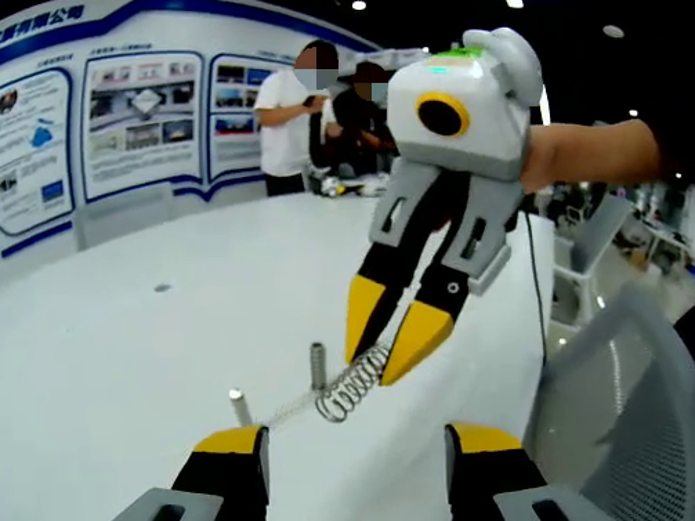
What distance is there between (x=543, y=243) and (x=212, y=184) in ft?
7.571

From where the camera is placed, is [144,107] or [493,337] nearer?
[493,337]

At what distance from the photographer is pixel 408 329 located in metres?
0.139

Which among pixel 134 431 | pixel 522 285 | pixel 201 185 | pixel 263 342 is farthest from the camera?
pixel 201 185

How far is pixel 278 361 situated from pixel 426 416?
0.180 meters

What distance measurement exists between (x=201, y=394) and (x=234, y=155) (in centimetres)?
238.6

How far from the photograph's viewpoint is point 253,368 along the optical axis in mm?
312

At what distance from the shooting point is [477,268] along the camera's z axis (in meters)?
0.135

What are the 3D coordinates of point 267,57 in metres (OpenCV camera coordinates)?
(-0.716, -1.856, 2.117)

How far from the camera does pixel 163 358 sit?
0.309m

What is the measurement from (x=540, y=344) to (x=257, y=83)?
270.2 cm

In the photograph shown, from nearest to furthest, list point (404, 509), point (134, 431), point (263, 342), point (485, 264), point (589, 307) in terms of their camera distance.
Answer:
point (485, 264)
point (404, 509)
point (134, 431)
point (263, 342)
point (589, 307)

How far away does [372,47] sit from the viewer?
3.054 metres

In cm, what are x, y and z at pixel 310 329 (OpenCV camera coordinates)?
(-5.1, 9.4, 39.0)

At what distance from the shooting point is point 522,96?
11.3 centimetres

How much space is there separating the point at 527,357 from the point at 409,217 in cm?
31.1

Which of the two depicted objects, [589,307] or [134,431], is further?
[589,307]

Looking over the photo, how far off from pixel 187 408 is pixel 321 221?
2.432 feet

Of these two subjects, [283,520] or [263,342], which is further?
[263,342]

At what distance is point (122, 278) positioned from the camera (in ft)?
1.698

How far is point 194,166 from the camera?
2010mm

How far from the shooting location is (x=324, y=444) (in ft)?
0.735

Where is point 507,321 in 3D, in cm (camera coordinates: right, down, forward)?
(26.0, 9.3, 41.7)
